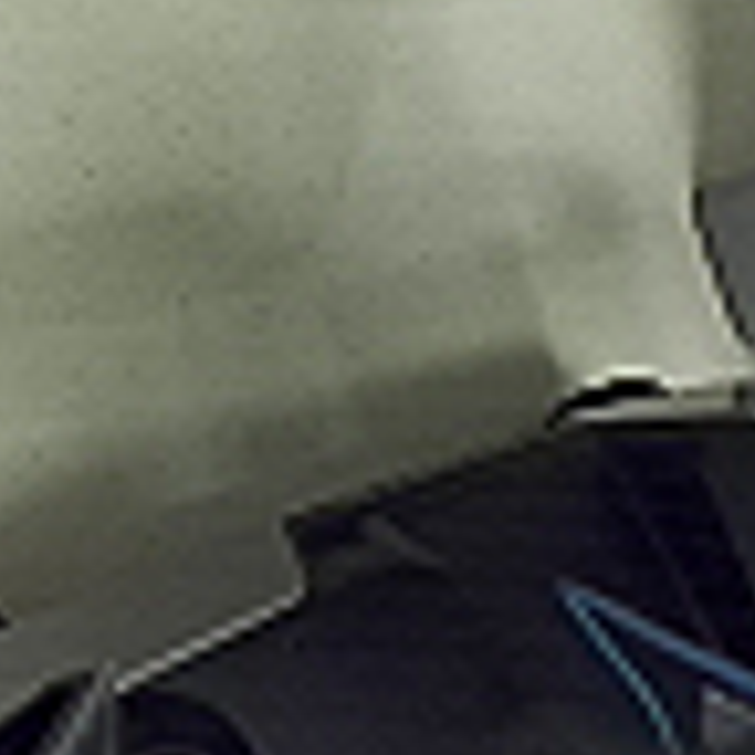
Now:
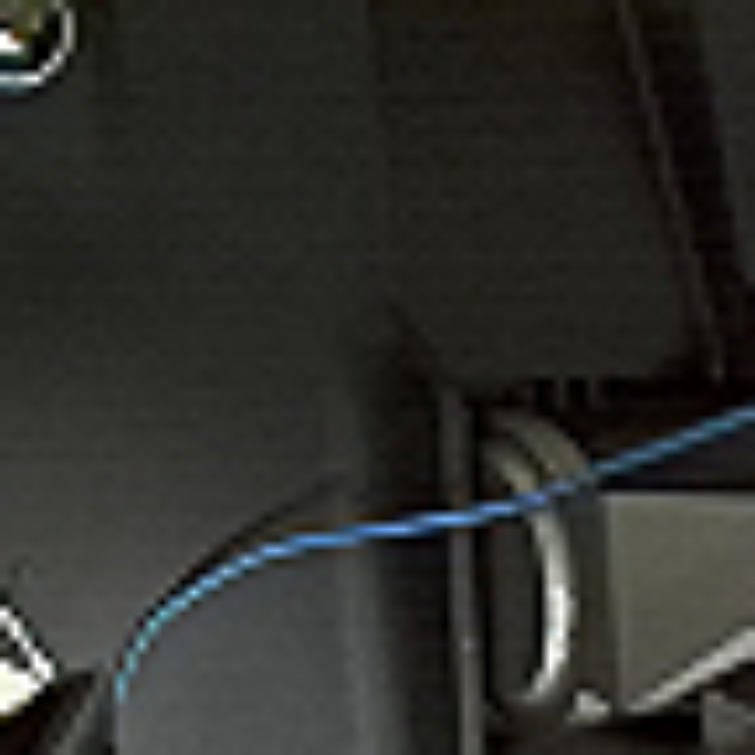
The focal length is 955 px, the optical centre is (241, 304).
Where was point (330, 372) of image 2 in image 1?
out of view
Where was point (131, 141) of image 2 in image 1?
out of view
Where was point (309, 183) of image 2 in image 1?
out of view
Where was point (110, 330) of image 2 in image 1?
out of view
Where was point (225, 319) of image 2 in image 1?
out of view
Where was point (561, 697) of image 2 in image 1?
out of view
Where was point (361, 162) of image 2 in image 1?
out of view
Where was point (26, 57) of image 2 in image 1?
out of view
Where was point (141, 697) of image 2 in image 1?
out of view
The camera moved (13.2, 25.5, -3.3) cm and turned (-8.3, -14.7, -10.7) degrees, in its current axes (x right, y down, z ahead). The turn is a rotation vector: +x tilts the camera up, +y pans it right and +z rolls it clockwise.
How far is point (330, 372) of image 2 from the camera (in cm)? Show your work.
Same point in image 1: out of view, so can't triangulate
Estimated depth ≈ 42.1 cm
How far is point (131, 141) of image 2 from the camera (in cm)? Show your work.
Same point in image 1: out of view, so can't triangulate
Estimated depth ≈ 42.6 cm
